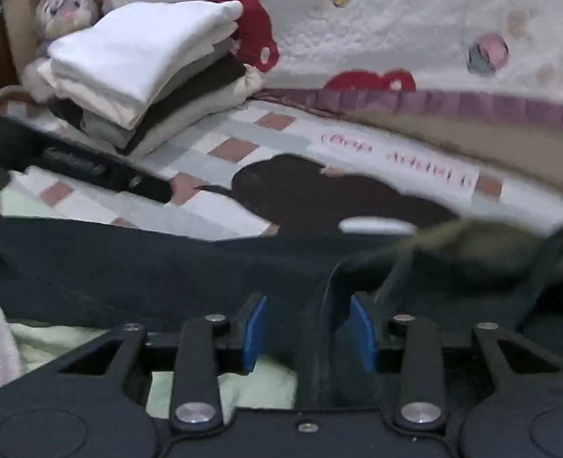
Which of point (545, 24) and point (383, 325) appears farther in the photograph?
point (545, 24)

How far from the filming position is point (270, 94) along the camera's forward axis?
82.6 centimetres

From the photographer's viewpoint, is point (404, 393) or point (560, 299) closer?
point (404, 393)

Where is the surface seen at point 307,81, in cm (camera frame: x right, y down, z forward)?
(5.1, -30.1, 75.2)

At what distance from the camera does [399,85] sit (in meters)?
0.646

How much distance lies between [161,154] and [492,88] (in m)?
0.593

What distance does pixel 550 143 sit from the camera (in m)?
0.530

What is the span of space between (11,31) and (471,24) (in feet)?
3.859

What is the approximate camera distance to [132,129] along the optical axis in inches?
22.43

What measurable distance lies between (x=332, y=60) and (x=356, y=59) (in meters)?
0.052

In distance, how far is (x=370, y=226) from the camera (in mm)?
517

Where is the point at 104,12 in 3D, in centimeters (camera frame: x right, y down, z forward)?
(-53.7, -63.0, 92.5)

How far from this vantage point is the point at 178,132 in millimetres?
714

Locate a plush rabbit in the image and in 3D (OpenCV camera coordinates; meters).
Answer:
(60,0), at (-0.622, -0.612, 0.791)

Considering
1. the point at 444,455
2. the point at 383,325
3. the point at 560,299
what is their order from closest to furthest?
the point at 444,455 → the point at 383,325 → the point at 560,299

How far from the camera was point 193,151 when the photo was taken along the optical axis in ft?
2.227

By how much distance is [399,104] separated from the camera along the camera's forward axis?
66.6 cm

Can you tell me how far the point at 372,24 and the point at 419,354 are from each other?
67.0cm
